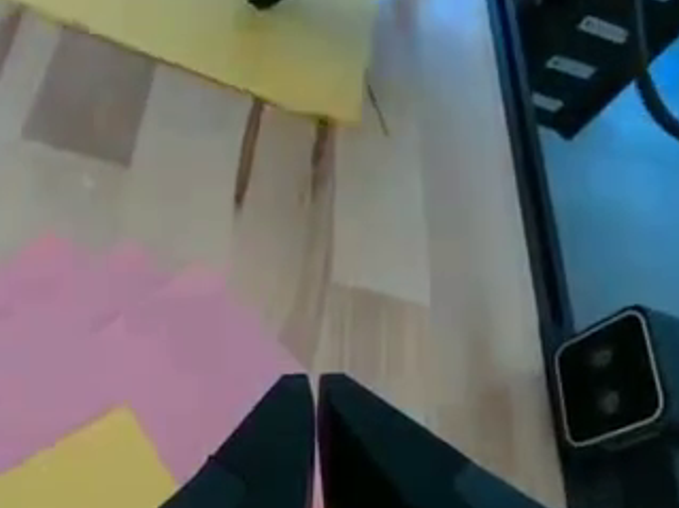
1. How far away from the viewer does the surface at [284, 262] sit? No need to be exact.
That's 0.28 m.
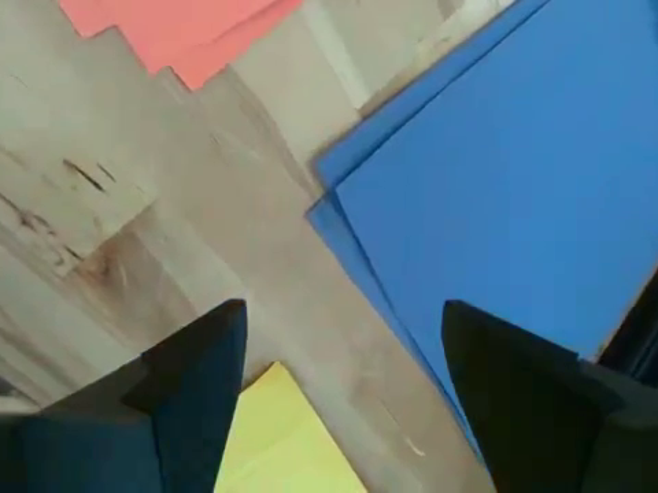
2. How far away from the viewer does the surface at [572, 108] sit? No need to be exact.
That's 0.28 m.
